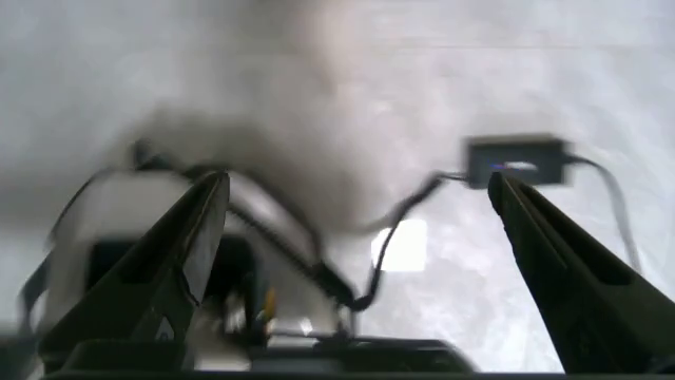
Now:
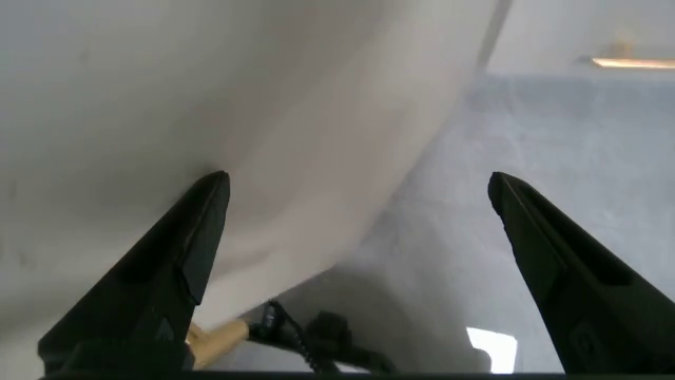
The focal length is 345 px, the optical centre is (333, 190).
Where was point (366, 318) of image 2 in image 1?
[244, 167]
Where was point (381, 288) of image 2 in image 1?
[252, 138]
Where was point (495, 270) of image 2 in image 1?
[345, 101]
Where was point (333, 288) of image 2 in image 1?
[209, 148]
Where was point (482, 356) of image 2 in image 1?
[345, 175]
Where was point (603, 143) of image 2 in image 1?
out of view
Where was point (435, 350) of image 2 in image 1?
[307, 181]
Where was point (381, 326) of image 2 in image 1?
[258, 171]
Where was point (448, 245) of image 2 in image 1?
[304, 86]
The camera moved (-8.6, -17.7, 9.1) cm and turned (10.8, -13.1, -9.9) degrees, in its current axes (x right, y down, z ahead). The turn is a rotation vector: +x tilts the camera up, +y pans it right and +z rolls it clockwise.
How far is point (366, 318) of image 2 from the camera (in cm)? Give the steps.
Match in image 1: (244, 167)
Lens distortion: small
Corrected for the turn = (244, 167) rotated by (-10.8, 13.1, 9.9) degrees = (324, 224)
Parallax in y = 224 - 318 = -94 px
Pixels from centre = 224 - 190 = 34 px
Depth = (focal length * move down - pixels from centre * move ahead) / parallax = (345 * (-17.7) - 34 * 9.1) / (-94) = (-6106.5 - 309.4) / (-94) = -6415.9 / (-94) = 68.3 cm
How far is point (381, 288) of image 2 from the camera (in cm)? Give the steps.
Match in image 1: (252, 138)
Lens distortion: small
Corrected for the turn = (252, 138) rotated by (-10.8, 13.1, 9.9) degrees = (337, 198)
Parallax in y = 198 - 288 = -90 px
Pixels from centre = 198 - 190 = 8 px
Depth = (focal length * move down - pixels from centre * move ahead) / parallax = (345 * (-17.7) - 8 * 9.1) / (-90) = (-6106.5 - 72.8) / (-90) = -6179.3 / (-90) = 68.7 cm
